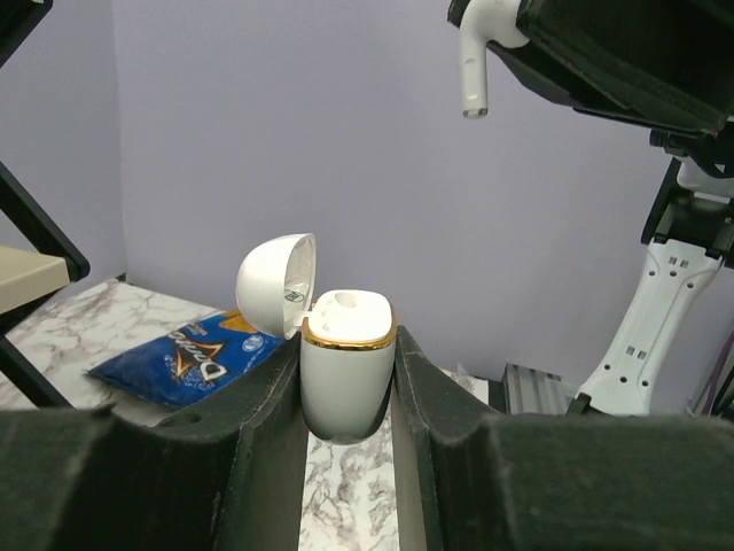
Please report the distance between the lens and the spot at (94, 254). I need it in cm. Just the number. 79.6
How do the spot at (111, 316) and the white case at pixel (346, 343) compare, which is closer to the camera? white case at pixel (346, 343)
Which sits in front relative to the camera, the spot at (517, 332) or the spot at (288, 403)? spot at (288, 403)
What's the depth to the spot at (357, 451)? I need it in cm. Just the number. 53.8
What is the direct line distance between the white case at pixel (346, 343) and the spot at (288, 403)? I need it in cm. Just the number. 1.7
depth of the spot at (446, 144)
I need it in cm. Just the number. 66.1
Say how far the spot at (517, 332) is from the spot at (111, 316). I need it in cm. Just the number. 66.3
